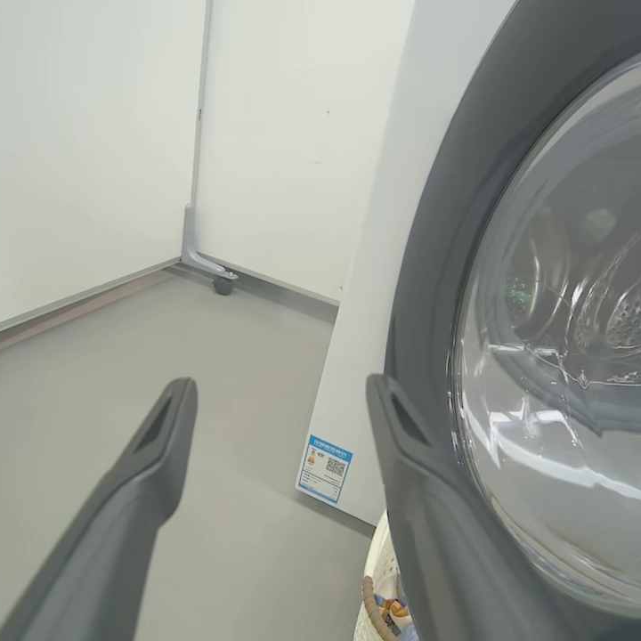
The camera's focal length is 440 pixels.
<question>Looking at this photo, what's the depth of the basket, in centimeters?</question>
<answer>Depth: 42.6 centimetres.</answer>
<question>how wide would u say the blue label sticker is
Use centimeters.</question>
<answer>About 6.0 centimetres.</answer>
